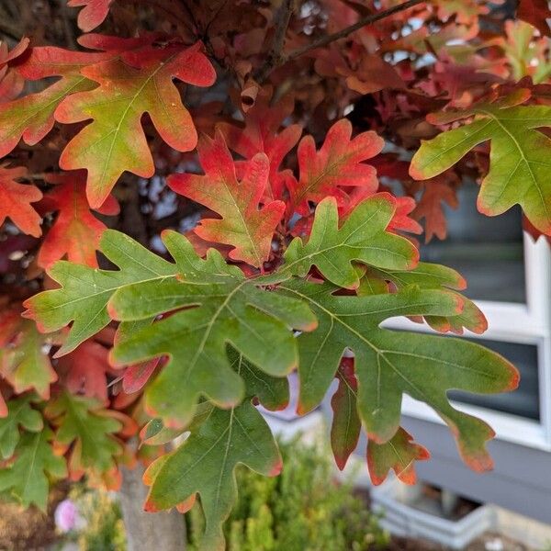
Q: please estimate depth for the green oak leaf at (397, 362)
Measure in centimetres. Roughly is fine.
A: About 48 centimetres.
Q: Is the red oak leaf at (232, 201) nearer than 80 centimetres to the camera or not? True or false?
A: True.
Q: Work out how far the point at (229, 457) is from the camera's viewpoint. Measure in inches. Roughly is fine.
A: About 19 inches.
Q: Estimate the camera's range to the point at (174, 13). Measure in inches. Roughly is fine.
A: About 22 inches.
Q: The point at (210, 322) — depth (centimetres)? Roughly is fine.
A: About 46 centimetres.
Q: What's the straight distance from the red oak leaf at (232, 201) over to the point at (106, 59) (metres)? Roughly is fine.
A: About 0.12 metres.
